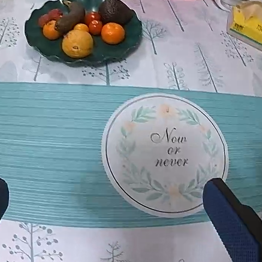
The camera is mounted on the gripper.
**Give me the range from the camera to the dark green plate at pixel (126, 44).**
The depth is 17.2 in.

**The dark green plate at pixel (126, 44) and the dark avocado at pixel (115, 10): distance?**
About 3.1 in.

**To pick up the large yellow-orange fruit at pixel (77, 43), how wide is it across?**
Approximately 2.1 in.

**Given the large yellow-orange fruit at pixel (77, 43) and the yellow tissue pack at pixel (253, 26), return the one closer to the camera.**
Closer: the large yellow-orange fruit

